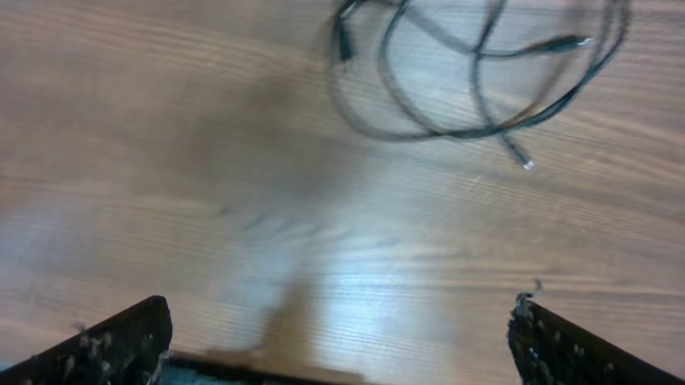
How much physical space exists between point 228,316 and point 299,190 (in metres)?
0.176

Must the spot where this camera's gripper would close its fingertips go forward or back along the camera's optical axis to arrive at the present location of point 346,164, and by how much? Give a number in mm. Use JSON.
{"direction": "forward", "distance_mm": 246}

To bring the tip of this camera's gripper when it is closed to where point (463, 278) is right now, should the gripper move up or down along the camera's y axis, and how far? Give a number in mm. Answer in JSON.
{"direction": "down", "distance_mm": 59}

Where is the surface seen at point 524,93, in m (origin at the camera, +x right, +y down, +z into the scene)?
(0.167, -0.092, 0.318)

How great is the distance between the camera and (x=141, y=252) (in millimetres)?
375

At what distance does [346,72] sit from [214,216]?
0.197 meters

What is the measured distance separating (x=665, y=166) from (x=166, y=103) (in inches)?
19.09

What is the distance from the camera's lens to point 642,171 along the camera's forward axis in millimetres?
339

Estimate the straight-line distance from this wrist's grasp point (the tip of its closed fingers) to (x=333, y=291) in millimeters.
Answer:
301

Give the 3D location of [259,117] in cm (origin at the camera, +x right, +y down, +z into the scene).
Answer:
(-8.0, -7.2, 32.8)

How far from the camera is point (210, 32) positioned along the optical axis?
12.03 inches

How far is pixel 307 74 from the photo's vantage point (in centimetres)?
31.5

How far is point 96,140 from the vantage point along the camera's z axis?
337 millimetres

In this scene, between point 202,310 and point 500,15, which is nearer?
point 500,15

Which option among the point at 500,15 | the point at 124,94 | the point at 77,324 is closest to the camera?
the point at 500,15

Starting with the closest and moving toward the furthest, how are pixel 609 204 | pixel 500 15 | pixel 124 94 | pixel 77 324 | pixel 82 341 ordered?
pixel 82 341 < pixel 500 15 < pixel 124 94 < pixel 609 204 < pixel 77 324

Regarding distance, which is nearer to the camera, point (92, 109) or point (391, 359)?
point (92, 109)

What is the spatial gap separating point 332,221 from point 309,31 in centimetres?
18.2

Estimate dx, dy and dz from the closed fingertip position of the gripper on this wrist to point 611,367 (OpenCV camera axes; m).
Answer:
(0.049, -0.003, -0.034)

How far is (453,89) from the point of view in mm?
318

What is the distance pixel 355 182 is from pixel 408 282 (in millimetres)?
129

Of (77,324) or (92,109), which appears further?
(77,324)

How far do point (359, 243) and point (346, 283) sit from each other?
0.169 feet

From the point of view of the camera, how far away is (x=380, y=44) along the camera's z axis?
0.307m

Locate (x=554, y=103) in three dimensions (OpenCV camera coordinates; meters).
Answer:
(0.196, -0.084, 0.320)

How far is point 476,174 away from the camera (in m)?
0.343

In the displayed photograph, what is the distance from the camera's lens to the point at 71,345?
6.4cm
